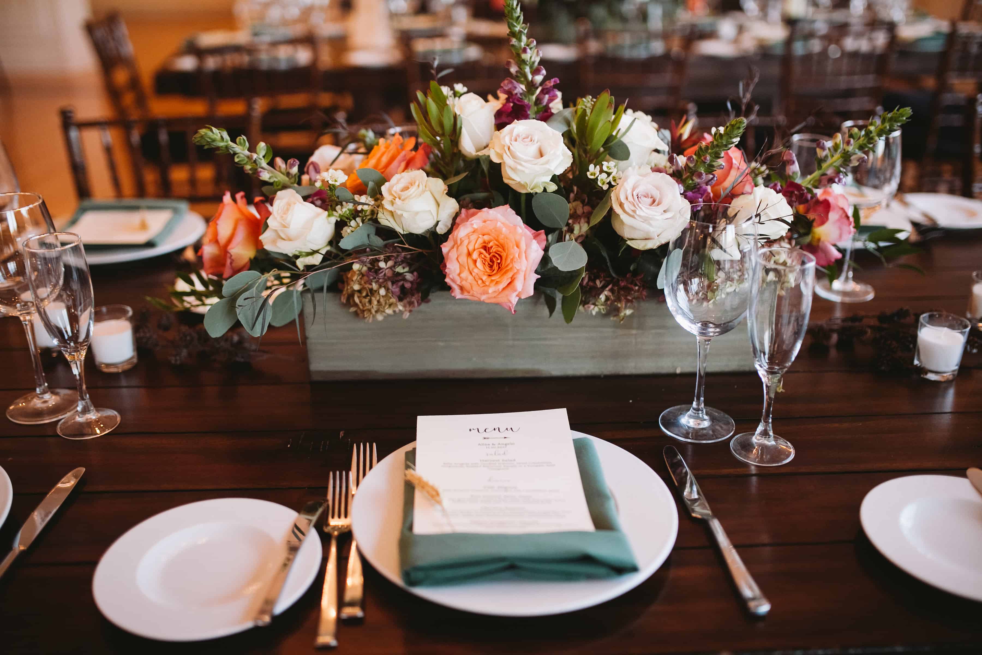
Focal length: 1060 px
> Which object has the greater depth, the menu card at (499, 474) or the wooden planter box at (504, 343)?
The wooden planter box is deeper.
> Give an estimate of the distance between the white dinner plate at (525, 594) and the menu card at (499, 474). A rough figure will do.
That's roughly 138 millimetres.
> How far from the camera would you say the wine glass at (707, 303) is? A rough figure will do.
That's 1006 millimetres.
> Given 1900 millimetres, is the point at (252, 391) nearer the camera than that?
yes
